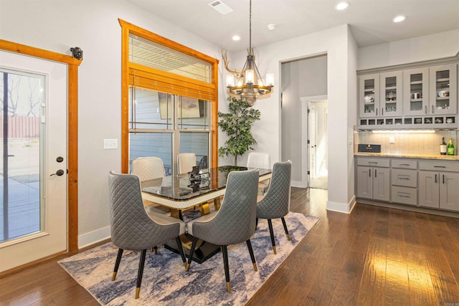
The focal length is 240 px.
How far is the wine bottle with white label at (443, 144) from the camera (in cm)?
415.6
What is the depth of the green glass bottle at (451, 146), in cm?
405.5
